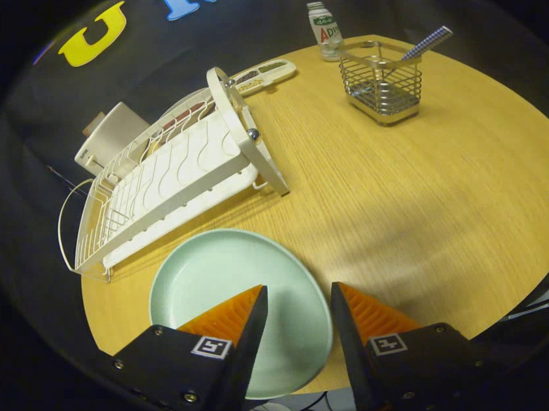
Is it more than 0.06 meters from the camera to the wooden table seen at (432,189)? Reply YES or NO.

YES

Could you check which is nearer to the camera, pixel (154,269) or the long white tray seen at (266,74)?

pixel (154,269)

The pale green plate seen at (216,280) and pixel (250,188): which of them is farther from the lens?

pixel (250,188)

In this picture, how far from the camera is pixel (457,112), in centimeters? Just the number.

17.5

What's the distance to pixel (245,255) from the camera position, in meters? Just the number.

0.198

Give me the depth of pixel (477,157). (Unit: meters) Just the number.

0.141

